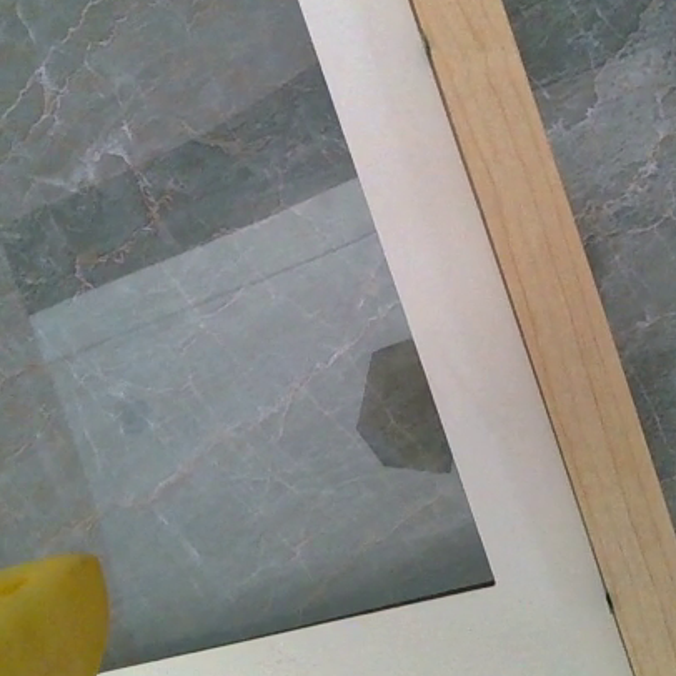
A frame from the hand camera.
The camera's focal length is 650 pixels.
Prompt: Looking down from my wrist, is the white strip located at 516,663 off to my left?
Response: no

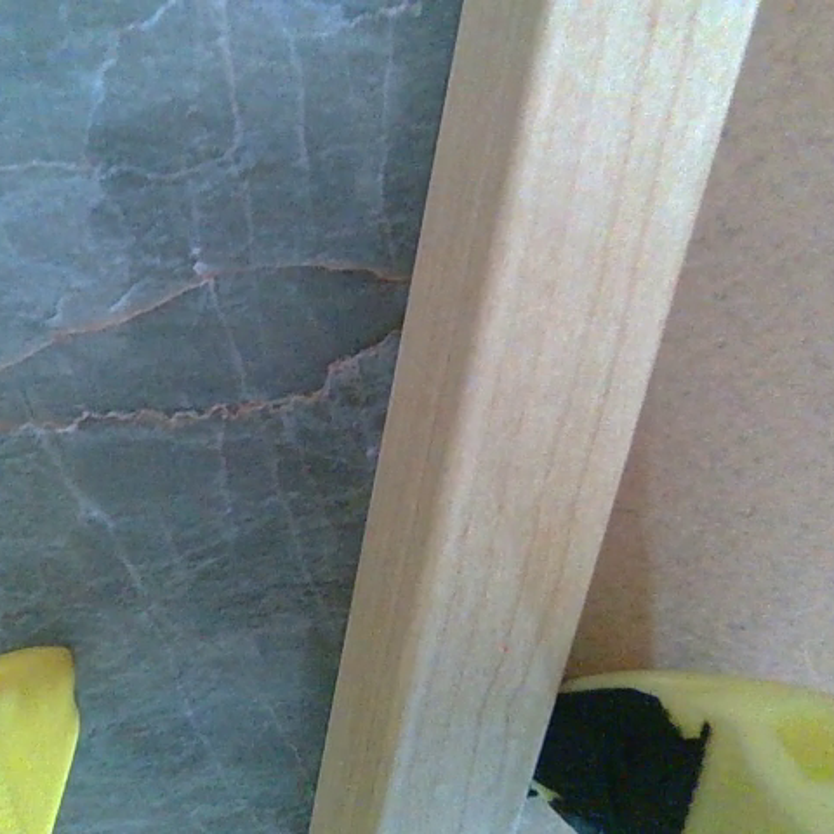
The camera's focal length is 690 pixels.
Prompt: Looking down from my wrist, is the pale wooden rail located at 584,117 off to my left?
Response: no

